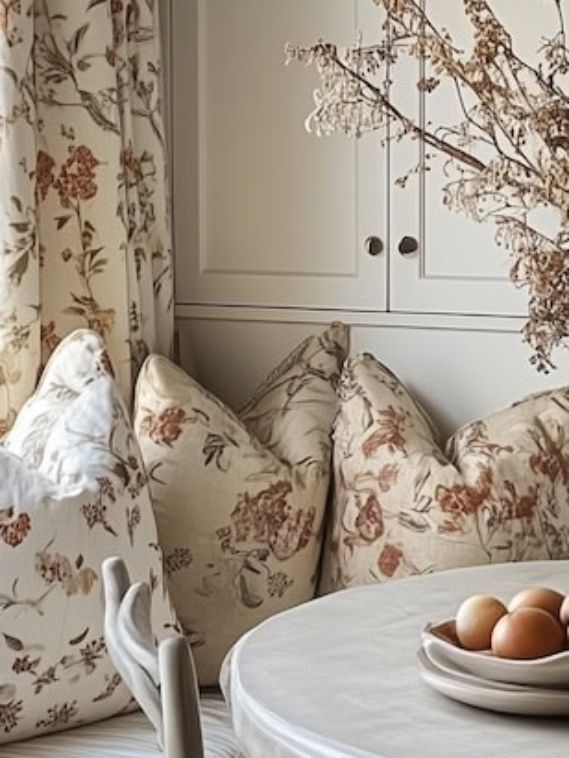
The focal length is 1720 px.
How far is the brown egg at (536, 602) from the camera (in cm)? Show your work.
Edges: (510, 600), (561, 607)
Real size ≈ 4.9 cm
Apparent size = √((561 - 510)² + (607 - 600)²) = 51 px
Distance = focal length · real size / apparent size = 1720 · 4.9 / 51 = 165.3 cm
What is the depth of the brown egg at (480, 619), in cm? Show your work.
Edges: (490, 595), (465, 649)
Real size ≈ 5.6 cm
Apparent size = √((490 - 465)² + (649 - 595)²) = 60 px
Distance = focal length · real size / apparent size = 1720 · 5.6 / 60 = 160.5 cm
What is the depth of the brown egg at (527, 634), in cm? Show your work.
Edges: (490, 638), (565, 639)
Real size ≈ 6.7 cm
Apparent size = √((565 - 490)² + (639 - 638)²) = 75 px
Distance = focal length · real size / apparent size = 1720 · 6.7 / 75 = 153.7 cm
